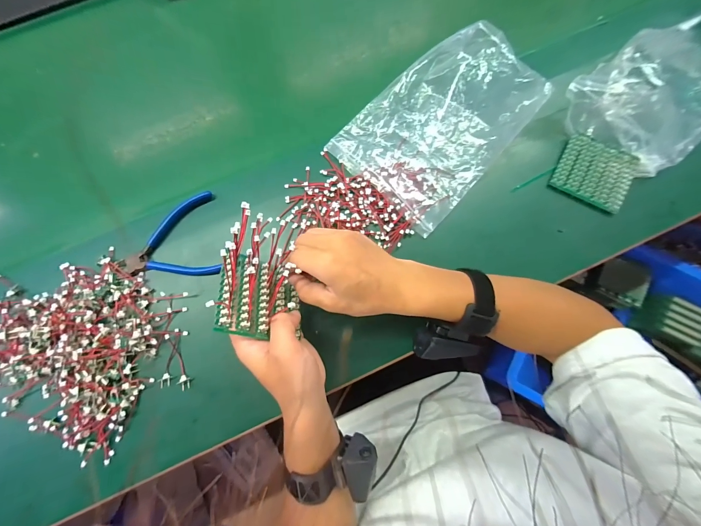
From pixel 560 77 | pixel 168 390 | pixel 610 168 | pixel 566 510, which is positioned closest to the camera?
pixel 566 510

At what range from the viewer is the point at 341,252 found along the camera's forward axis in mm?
252

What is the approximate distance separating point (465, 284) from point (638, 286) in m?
0.60

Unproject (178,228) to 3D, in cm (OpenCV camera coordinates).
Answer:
(-22.2, -4.4, 38.1)

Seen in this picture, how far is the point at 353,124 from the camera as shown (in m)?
0.40

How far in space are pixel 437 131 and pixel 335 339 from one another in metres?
0.30

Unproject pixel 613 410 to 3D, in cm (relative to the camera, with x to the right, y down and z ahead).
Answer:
(21.2, 11.9, 23.9)

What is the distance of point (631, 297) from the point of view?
0.63 metres

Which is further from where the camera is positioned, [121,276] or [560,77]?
[560,77]

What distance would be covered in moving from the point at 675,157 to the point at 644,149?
0.109ft

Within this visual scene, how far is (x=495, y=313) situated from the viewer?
0.916 feet

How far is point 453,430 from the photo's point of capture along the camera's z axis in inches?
17.11

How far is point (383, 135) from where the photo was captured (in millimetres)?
388

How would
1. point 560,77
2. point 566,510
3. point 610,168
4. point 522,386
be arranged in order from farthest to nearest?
point 522,386, point 560,77, point 610,168, point 566,510

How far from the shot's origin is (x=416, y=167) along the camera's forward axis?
380mm

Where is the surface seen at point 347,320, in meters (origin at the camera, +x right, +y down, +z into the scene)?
(-0.004, 0.071, 0.368)

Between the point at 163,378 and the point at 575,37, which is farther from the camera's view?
the point at 575,37

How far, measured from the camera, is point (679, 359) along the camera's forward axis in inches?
28.49

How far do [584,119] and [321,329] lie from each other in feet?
1.42

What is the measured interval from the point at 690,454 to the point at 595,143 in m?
0.35

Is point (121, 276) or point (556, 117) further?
point (556, 117)

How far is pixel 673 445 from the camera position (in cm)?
21.2

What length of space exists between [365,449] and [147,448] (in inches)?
9.97
